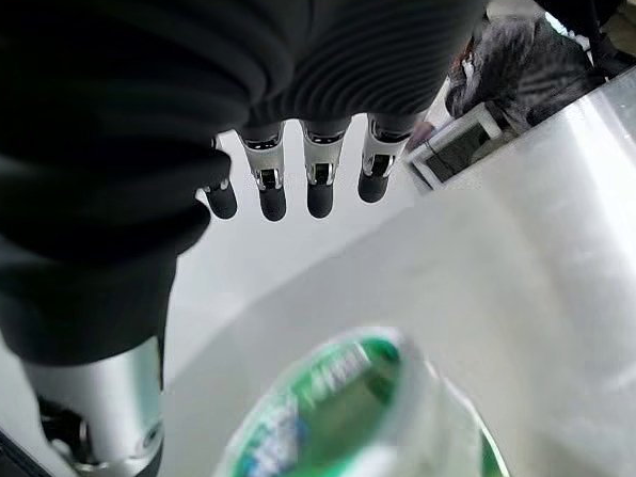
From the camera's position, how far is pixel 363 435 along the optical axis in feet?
0.238

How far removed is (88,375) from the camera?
6.1 centimetres

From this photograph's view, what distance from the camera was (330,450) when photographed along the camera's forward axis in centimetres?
10.0

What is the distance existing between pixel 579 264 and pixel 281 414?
193 millimetres

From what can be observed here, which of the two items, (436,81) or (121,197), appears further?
(436,81)

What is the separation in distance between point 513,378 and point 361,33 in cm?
12.4

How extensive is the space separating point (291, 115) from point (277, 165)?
0.056 m

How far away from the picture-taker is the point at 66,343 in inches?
2.27

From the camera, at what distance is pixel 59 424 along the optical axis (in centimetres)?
6.0

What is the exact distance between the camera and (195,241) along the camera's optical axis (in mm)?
73

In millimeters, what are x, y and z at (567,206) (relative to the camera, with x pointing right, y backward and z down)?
(167, -239, -21)

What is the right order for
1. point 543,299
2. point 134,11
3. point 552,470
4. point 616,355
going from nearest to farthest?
1. point 134,11
2. point 552,470
3. point 616,355
4. point 543,299

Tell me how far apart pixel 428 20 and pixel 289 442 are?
0.402 feet

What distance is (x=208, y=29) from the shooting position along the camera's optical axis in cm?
5.5

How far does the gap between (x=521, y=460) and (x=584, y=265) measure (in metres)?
0.148

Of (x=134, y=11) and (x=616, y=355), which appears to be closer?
(x=134, y=11)

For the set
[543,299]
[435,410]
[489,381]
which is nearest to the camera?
[435,410]

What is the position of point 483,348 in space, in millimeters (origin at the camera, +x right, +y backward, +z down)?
(68, -141, 46)

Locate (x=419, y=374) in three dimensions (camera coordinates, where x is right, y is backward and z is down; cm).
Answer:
(2.4, -7.9, 3.2)

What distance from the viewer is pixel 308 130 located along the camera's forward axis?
0.130m

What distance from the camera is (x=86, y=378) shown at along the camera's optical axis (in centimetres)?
6.1

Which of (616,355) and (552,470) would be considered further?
(616,355)

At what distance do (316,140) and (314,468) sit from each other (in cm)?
11.8
